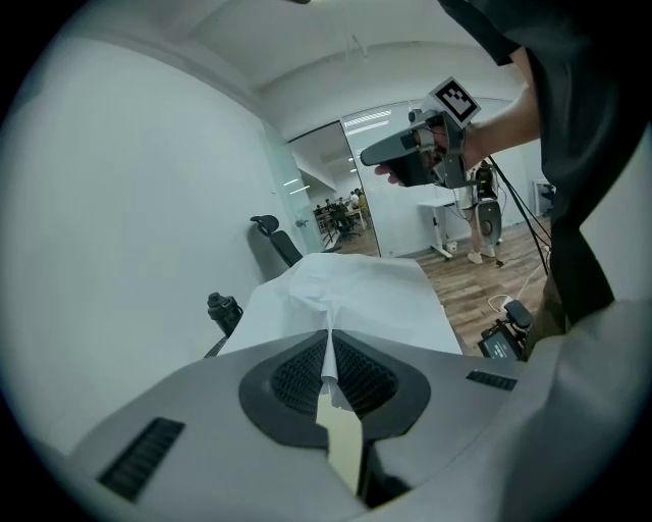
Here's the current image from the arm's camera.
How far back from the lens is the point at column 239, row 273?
The camera is 937 mm from the point at column 239, row 273.
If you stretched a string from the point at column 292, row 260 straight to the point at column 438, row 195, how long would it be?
~2152 mm
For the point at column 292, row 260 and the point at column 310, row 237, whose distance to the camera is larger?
I think the point at column 310, row 237.
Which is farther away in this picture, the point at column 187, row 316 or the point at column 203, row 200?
the point at column 203, row 200
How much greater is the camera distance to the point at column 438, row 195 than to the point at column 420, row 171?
by 1576 mm
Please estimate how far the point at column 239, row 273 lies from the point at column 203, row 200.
Just about 517 mm.
